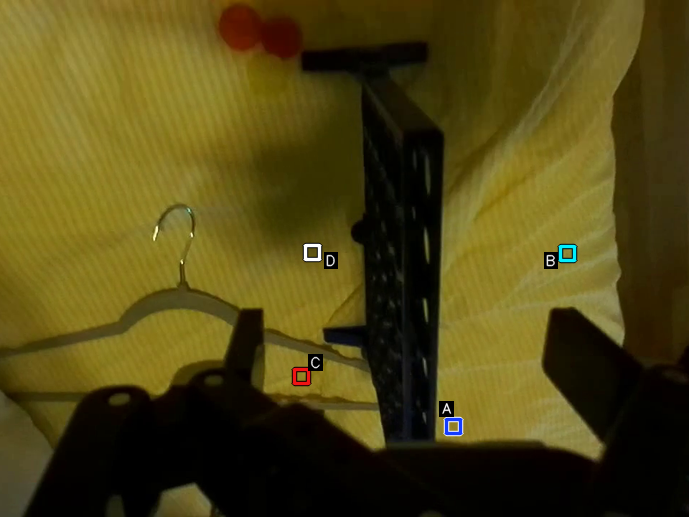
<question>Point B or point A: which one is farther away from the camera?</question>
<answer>point A</answer>
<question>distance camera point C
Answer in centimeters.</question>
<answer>56.3cm</answer>
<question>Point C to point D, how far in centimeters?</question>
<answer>14.9cm</answer>
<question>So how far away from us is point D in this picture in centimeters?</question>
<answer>49.8cm</answer>
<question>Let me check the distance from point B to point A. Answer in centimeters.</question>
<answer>23.9cm</answer>
